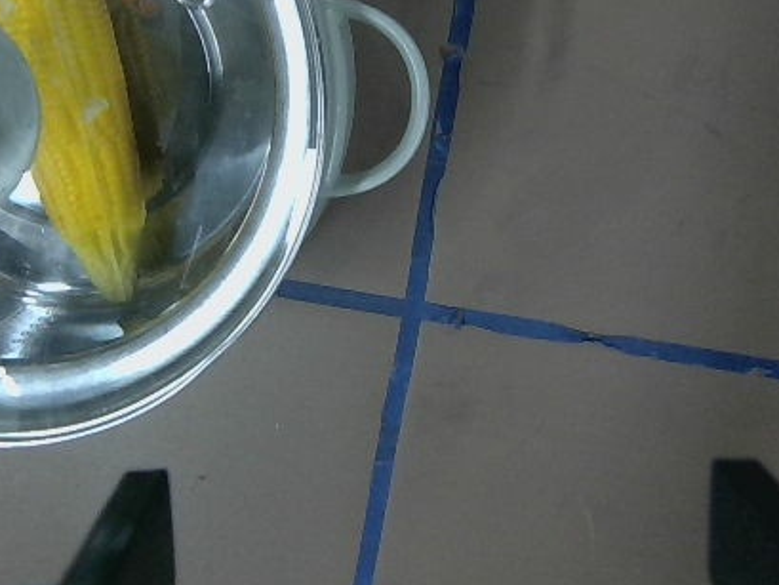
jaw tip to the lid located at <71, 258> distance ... 0.269 m
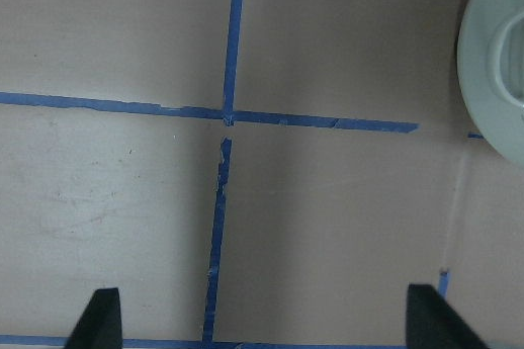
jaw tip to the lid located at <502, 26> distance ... 0.271 m
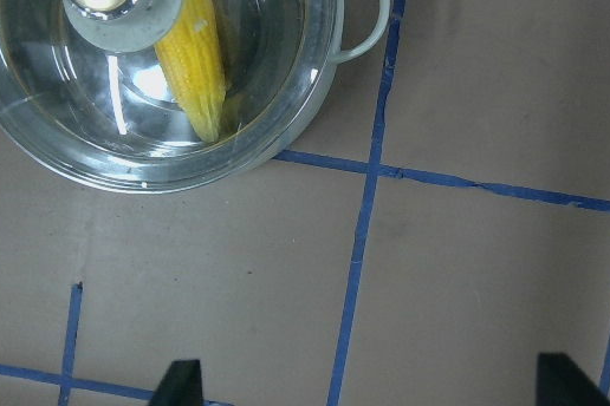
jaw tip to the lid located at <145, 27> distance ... 0.231 m
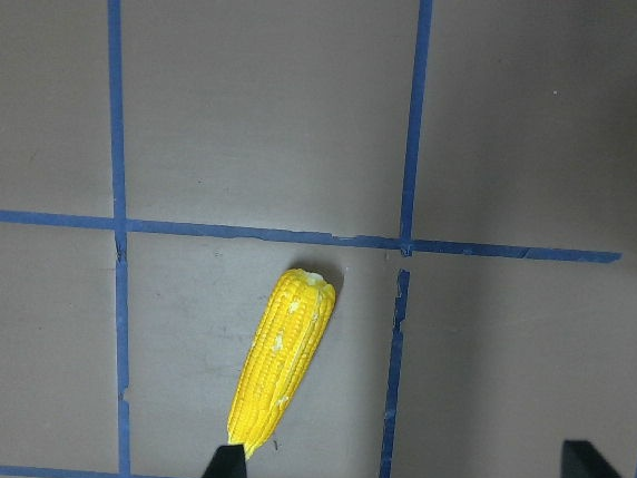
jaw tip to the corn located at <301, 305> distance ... 0.247 m
